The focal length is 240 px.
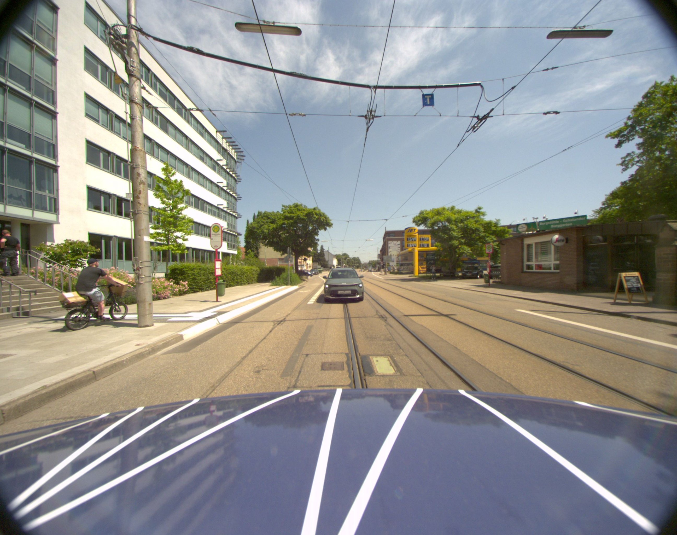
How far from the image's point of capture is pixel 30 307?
24.5 ft

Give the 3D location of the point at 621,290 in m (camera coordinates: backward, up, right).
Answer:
(-8.90, -0.77, 10.53)

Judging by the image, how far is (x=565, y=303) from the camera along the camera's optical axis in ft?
35.0

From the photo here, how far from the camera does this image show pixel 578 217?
1339 centimetres

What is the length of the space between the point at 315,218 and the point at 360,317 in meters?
18.9

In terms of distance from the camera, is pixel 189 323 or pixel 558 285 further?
pixel 558 285

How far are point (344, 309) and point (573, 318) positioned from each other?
26.4ft

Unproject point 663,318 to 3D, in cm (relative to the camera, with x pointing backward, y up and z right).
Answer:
(-735, -151, 1001)

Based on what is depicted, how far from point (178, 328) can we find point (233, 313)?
2.13 meters

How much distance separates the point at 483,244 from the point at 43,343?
102ft

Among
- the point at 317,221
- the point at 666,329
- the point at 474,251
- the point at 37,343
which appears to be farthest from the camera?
the point at 474,251

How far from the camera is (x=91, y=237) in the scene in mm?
16002

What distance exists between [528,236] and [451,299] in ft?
28.0

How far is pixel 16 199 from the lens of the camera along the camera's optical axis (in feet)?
40.1

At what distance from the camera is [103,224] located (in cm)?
1689

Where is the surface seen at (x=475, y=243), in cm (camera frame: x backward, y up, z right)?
(-3059, 340, 1744)

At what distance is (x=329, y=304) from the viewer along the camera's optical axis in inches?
427

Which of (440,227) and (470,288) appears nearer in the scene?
(470,288)

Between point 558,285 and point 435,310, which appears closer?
point 435,310

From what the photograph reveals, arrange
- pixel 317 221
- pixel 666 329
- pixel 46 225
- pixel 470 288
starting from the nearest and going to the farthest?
pixel 666 329 < pixel 46 225 < pixel 470 288 < pixel 317 221

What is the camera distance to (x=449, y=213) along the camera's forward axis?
96.9 ft

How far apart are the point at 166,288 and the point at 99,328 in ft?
20.0

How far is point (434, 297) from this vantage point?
13.7 m
